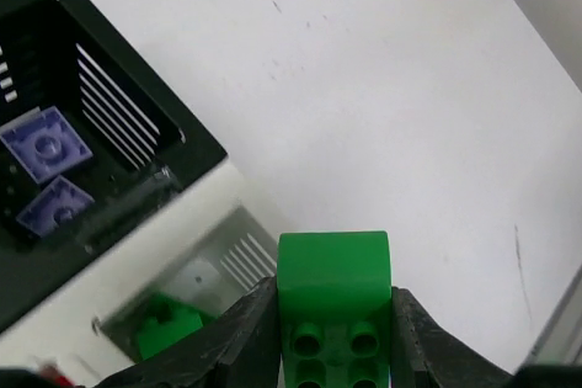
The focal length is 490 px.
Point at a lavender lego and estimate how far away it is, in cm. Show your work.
Position in the image: (44, 144)
Opposite edges: (31, 118), (61, 173)
Apparent span = sqrt((61 - 31)^2 + (173 - 118)^2) = 63 px
True span ≈ 3.2 cm
Depth = focal length * true span / apparent span = 490 * 3.2 / 63 = 24.9 cm
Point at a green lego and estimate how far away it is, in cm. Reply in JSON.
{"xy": [332, 275], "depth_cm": 13.4}
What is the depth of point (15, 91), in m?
0.227
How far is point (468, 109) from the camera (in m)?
0.468
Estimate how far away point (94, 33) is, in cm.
19.5
